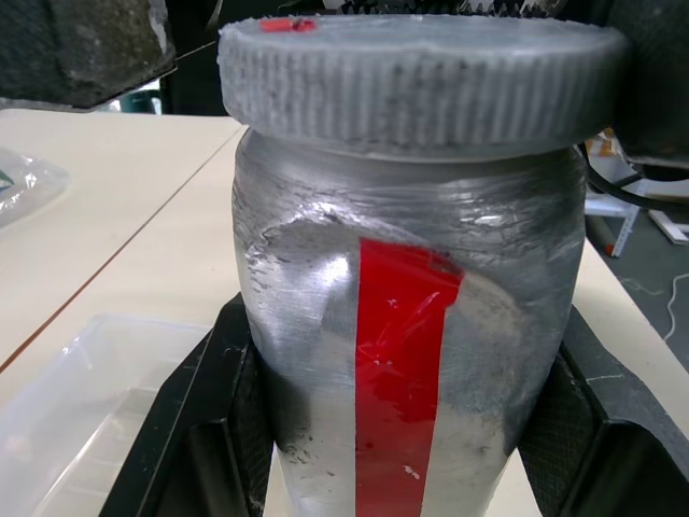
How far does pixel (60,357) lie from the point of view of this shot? Approximately 8.3 in.
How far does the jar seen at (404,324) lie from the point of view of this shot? Approximately 2.2 in.
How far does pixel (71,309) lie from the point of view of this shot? Approximately 10.6 in.
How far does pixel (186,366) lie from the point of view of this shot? Approximately 2.6 in.
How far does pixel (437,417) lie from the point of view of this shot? Approximately 2.4 in.
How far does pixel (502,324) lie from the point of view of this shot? Approximately 2.2 in.
